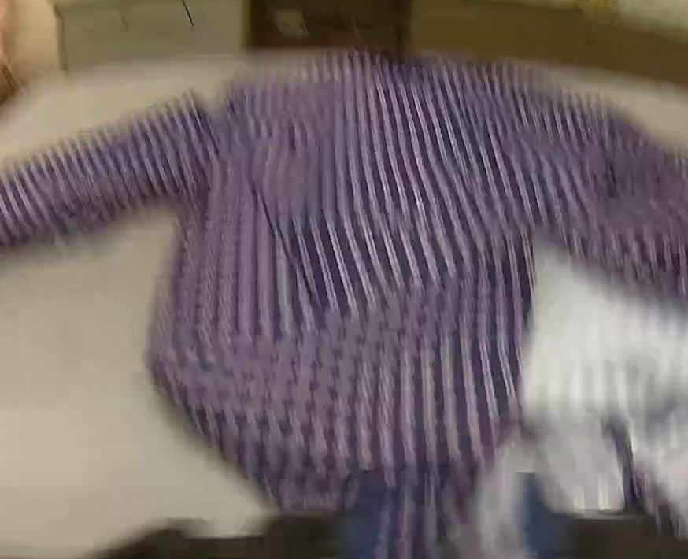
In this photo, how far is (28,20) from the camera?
1.685 metres

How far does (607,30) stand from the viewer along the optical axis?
1597 mm

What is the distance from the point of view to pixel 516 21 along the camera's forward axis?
1.597 meters

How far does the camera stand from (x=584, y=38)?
162.3cm

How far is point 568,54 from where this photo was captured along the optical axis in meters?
1.656

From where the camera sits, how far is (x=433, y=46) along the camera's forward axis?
5.415 ft

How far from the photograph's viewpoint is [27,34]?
171.5 cm

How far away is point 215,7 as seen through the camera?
59.62 inches

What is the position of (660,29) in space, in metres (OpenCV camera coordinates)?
(0.971, -0.849, 1.583)

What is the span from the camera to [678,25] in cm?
159.3
